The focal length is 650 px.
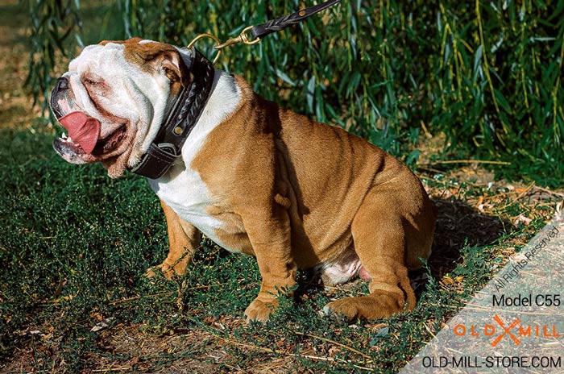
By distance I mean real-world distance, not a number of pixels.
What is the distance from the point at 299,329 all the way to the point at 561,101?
10.1 ft

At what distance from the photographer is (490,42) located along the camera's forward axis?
521cm

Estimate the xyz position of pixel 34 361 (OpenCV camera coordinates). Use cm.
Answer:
(-117, 82, 305)

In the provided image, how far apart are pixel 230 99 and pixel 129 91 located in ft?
1.59

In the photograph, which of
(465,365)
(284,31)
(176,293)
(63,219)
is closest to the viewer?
(465,365)

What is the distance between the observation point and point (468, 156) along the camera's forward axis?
5.61 meters

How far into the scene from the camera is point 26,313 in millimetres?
3395

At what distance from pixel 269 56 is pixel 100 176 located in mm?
1712

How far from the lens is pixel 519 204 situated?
15.0 ft

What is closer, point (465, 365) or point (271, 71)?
point (465, 365)

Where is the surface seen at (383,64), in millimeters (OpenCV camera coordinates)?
(824, -993, 5223)

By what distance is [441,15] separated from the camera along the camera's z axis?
208 inches

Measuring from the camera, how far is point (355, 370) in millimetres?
2805

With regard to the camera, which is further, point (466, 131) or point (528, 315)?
point (466, 131)

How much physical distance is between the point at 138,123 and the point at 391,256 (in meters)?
1.41

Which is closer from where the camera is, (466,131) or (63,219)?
(63,219)

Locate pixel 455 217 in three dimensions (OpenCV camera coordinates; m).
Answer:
(1.20, 0.21, 4.47)

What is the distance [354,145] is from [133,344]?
1.54 metres

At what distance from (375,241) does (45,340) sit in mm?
1720

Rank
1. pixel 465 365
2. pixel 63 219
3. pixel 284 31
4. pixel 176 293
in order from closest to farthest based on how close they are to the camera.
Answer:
pixel 465 365 → pixel 176 293 → pixel 63 219 → pixel 284 31

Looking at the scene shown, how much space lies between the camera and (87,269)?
354 centimetres

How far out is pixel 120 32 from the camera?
5.77 meters

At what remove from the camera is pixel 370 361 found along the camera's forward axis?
285cm
